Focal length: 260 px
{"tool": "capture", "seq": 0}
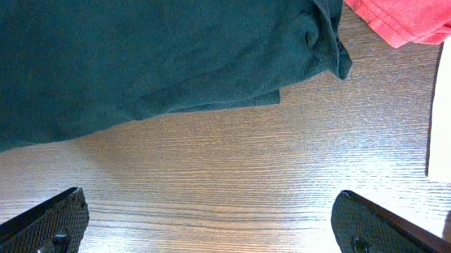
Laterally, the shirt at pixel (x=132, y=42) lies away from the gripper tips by 81 millimetres to the left.
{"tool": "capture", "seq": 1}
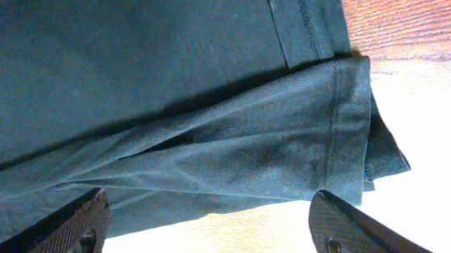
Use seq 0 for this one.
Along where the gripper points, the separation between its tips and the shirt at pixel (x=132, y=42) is 200 millimetres.
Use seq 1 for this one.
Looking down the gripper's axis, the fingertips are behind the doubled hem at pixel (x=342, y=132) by 107 millimetres.
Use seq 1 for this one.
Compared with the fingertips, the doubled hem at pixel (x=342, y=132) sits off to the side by 103 millimetres to the right.
